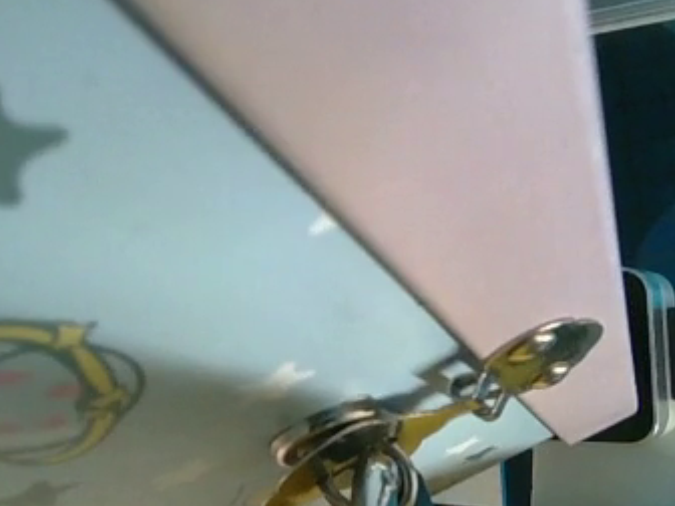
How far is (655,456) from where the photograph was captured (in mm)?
179

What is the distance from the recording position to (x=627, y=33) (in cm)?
73.8

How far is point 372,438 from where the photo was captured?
81mm

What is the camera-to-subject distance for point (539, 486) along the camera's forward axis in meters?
0.186

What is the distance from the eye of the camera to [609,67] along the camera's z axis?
73.8 centimetres

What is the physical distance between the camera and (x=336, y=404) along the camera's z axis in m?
0.077

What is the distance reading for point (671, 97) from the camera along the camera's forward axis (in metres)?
0.708

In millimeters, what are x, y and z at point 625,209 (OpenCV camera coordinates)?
(264, -40, 701)

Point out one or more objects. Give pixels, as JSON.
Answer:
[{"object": "small metal ring", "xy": [334, 434]}, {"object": "tin box", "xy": [149, 169]}]

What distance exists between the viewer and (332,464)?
83 millimetres
